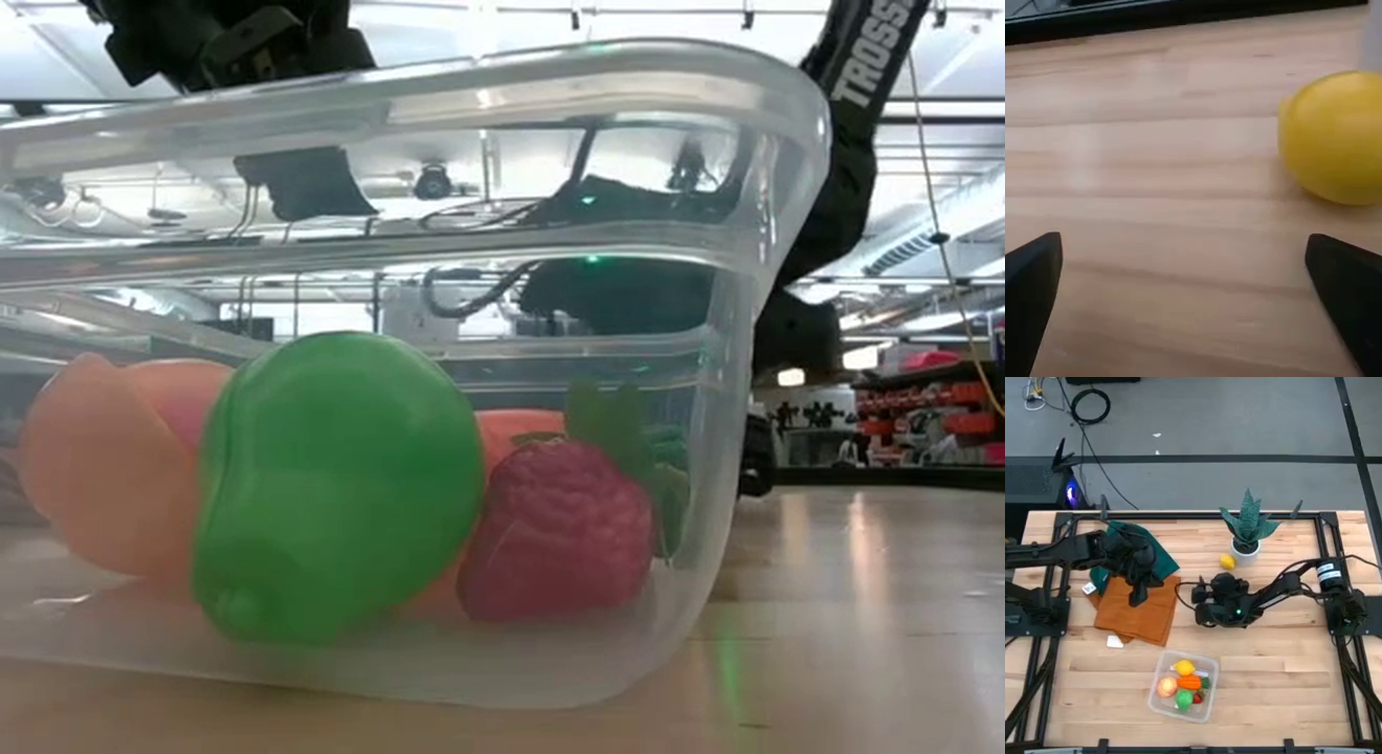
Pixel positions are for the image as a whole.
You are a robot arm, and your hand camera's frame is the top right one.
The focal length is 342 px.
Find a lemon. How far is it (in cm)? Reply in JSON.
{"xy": [1360, 136], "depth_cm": 9.4}
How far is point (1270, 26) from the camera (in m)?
0.217
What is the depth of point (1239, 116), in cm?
16.0
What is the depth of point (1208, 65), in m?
0.198
